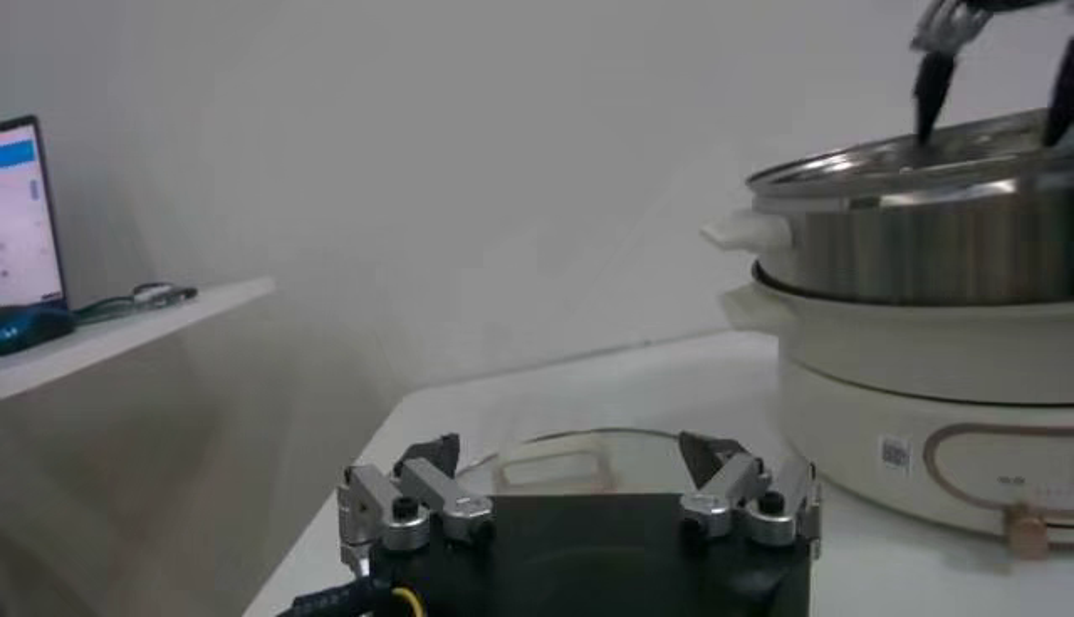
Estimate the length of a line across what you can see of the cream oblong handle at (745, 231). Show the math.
Real size ~ 6.3 cm
Edges: (702, 231), (791, 231)
Size in pixels = 791 - 702 = 89 px
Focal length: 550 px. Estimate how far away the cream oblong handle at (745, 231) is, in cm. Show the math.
Depth = focal length * real size / size in pixels = 550 * 6.3 / 89 = 38.9 cm
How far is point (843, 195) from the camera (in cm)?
31.0
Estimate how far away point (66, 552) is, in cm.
93.1
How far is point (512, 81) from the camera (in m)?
0.692
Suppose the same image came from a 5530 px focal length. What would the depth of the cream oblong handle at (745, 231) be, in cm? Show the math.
Depth = focal length * real size / size in pixels = 5530 * 6.3 / 89 = 391.4 cm
